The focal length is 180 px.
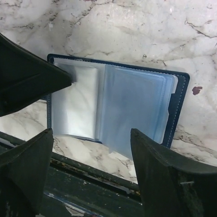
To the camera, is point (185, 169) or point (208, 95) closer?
point (185, 169)

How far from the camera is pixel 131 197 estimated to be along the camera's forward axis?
0.835 ft

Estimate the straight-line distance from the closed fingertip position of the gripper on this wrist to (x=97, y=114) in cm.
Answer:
7.2

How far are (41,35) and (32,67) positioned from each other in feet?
0.209

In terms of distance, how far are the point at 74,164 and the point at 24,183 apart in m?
0.184

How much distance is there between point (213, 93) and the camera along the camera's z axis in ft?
0.571

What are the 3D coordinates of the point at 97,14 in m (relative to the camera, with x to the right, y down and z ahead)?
(-0.011, -0.096, 0.179)

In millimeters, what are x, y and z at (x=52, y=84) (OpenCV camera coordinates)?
(-59, -26, 184)

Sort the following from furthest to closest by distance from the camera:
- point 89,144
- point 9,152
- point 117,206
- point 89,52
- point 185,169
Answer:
1. point 117,206
2. point 89,144
3. point 89,52
4. point 9,152
5. point 185,169

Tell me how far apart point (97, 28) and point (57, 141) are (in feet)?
0.537

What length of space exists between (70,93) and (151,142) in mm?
139

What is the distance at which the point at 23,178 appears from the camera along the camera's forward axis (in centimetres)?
8.7

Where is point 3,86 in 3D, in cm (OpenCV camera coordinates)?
(-9.4, -2.0, 15.3)

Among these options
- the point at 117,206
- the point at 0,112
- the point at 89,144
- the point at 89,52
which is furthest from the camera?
the point at 117,206

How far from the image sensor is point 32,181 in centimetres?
9.9

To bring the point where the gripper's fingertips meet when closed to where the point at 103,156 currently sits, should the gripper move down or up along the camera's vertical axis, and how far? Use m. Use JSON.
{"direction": "down", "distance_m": 0.045}

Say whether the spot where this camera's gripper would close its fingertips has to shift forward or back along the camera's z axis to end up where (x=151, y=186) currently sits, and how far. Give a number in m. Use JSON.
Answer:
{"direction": "back", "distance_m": 0.058}

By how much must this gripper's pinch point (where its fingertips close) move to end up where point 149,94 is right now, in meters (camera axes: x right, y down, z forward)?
(0.057, -0.035, 0.037)

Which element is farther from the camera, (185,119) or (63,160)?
(63,160)

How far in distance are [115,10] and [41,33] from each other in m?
0.091

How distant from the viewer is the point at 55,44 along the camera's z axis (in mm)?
204

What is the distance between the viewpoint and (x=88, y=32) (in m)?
0.188

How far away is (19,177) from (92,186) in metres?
0.205

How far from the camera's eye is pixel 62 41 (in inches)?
7.88

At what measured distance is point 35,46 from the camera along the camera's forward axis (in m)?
0.213

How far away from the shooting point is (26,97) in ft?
0.565

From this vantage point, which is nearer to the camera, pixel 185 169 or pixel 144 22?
pixel 185 169
